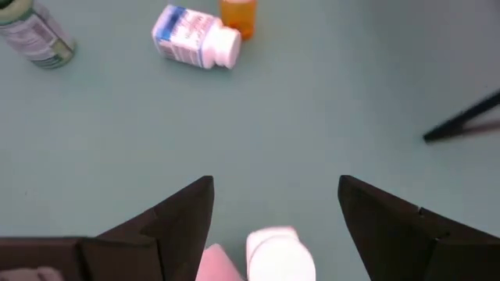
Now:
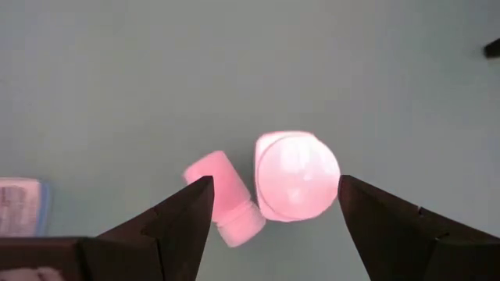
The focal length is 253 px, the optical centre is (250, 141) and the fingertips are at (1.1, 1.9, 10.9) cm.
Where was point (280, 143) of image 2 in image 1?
[266, 246]
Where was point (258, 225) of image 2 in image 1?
out of view
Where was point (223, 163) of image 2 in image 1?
[220, 258]
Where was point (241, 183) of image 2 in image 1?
[237, 276]
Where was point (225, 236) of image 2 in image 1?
out of view
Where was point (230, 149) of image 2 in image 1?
[226, 242]
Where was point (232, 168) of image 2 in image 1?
[229, 261]
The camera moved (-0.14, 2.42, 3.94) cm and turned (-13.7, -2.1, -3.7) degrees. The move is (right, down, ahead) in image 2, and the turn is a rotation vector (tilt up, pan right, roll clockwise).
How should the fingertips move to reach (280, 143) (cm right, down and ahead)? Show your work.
Same point in image 1: (266, 246)
Lens distortion: small
Without the rotation = (266, 246) rotated by (13.7, 2.1, 3.7) degrees = (270, 182)
Disparity in y = 182 - 143 = 39 px
Pixels from centre = 182 - 141 = 41 px
Depth = (focal length · move down - pixels from centre · move ahead) / disparity = (253 · 2.42 - 41 · 3.94) / 39 = (612.26 - 161.54) / 39 = 450.72 / 39 = 11.6 cm
Right of the camera = (x - centre x) · depth / focal length = (280 - 250) · 11.6 / 253 = 1.4 cm
Down from the camera = (y - centre y) · depth / focal length = (143 - 141) · 11.6 / 253 = 0.1 cm
From the fingertips = (right, down, depth) - fingertips = (1.4, 0.1, 11.6) - (1.1, 1.9, 10.9) = (0.3, -1.8, 0.7) cm
Would the fingertips close on that exact spot? maybe
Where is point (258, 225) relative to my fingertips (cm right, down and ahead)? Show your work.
Same point in image 1: out of view, so can't triangulate
Depth ≈ 17.2 cm
Right of the camera = (x - centre x) · depth / focal length = (258 - 250) · 17.2 / 253 = 0.5 cm
Down from the camera = (y - centre y) · depth / focal length = (225 - 141) · 17.2 / 253 = 5.7 cm
From the fingertips = (right, down, depth) - fingertips = (0.5, 5.7, 17.2) - (1.1, 1.9, 10.9) = (-0.6, 3.8, 6.3) cm
Would the fingertips close on that exact spot? no
